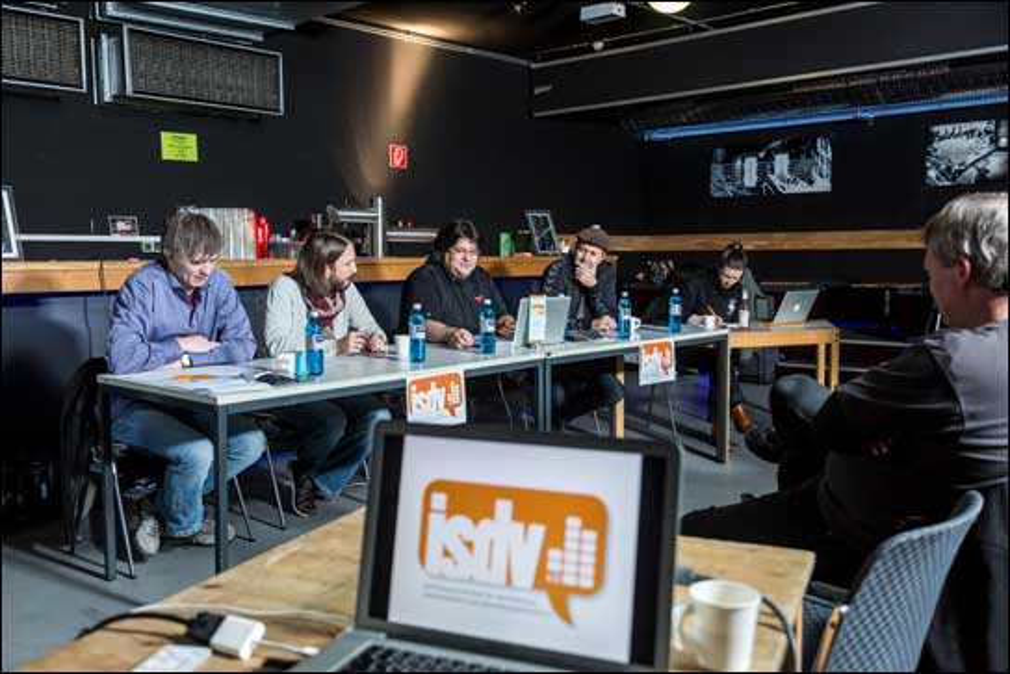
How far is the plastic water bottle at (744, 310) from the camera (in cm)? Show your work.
Edge pixels: (744, 288), (742, 327)
True span ≈ 21.7 cm
Apparent span = sqrt((744 - 742)^2 + (327 - 288)^2) = 39 px
Focal length ≈ 890 px
Distance from the camera = focal length * true span / apparent span = 890 * 21.7 / 39 = 495.2 cm
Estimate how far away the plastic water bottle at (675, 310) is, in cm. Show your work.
Edge pixels: (675, 287), (674, 332)
True span ≈ 23.2 cm
Apparent span = sqrt((675 - 674)^2 + (332 - 287)^2) = 45 px
Distance from the camera = focal length * true span / apparent span = 890 * 23.2 / 45 = 458.8 cm
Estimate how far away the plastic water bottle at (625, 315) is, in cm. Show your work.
Edge pixels: (625, 290), (623, 339)
True span ≈ 23.5 cm
Apparent span = sqrt((625 - 623)^2 + (339 - 290)^2) = 49 px
Distance from the camera = focal length * true span / apparent span = 890 * 23.5 / 49 = 426.8 cm
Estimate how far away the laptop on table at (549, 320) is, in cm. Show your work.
Edge pixels: (516, 320), (568, 319)
True span ≈ 22.9 cm
Apparent span = sqrt((568 - 516)^2 + (320 - 319)^2) = 52 px
Distance from the camera = focal length * true span / apparent span = 890 * 22.9 / 52 = 391.9 cm
